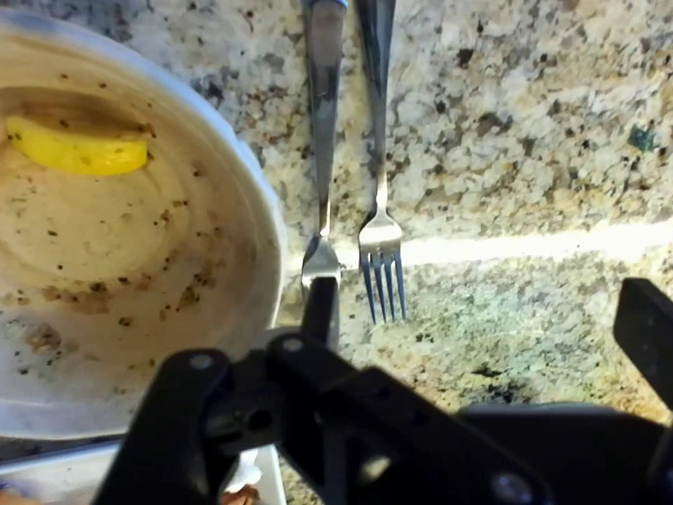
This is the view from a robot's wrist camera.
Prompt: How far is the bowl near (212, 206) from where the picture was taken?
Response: roughly 27.8 centimeters

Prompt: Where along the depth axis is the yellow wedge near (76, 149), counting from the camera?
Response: roughly 24.1 centimeters

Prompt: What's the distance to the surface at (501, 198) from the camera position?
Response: roughly 32.1 centimeters

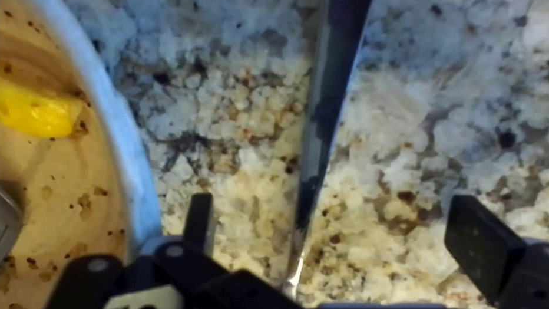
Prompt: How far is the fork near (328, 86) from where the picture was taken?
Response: roughly 16.7 centimeters

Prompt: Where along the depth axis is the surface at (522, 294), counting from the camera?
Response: roughly 9.2 centimeters

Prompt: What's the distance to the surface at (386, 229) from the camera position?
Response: roughly 17.6 centimeters

